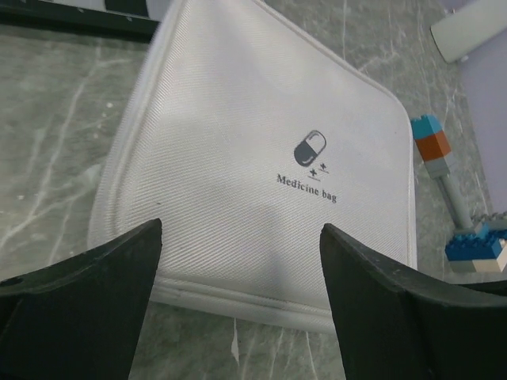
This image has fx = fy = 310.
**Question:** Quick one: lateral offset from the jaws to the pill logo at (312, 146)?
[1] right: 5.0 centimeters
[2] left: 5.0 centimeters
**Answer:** 1

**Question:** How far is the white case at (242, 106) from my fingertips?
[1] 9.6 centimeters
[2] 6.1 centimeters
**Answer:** 1

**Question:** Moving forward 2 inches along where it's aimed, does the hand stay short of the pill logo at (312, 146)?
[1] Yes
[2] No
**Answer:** 1

